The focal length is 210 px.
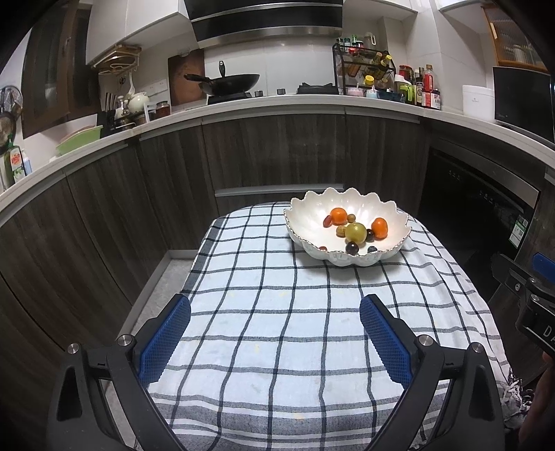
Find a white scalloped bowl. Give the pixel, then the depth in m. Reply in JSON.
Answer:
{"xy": [305, 222], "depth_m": 0.514}

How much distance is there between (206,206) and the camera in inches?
39.06

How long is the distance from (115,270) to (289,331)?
2.671 feet

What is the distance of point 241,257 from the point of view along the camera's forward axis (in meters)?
0.45

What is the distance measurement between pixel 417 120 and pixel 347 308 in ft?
2.87

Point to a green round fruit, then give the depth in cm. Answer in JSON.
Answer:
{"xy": [355, 232], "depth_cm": 42.1}

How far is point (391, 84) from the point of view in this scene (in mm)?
850

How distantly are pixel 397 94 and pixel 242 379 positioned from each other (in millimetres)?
1133

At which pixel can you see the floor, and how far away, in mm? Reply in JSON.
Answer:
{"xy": [166, 274], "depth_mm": 1110}

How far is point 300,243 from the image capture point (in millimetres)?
408

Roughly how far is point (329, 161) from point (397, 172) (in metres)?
0.33

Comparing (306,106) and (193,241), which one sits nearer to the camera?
(306,106)

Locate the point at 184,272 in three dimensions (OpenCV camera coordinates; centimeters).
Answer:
(-51.1, 20.7, 112.2)

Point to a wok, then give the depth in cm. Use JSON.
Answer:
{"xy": [225, 83], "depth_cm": 80.6}

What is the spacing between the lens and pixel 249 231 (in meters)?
0.53

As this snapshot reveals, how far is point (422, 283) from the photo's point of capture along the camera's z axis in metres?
0.33

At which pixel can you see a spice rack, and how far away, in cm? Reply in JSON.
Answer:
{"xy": [361, 67], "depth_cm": 86.4}

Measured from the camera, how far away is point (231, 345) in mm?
279

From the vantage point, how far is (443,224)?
68.1 cm

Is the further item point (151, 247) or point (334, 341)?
point (151, 247)

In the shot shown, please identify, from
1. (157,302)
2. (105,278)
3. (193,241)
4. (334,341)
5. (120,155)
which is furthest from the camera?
(193,241)

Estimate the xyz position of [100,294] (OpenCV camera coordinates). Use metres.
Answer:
(-0.681, 0.225, 0.603)

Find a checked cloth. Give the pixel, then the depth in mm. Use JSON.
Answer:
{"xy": [277, 312], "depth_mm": 328}
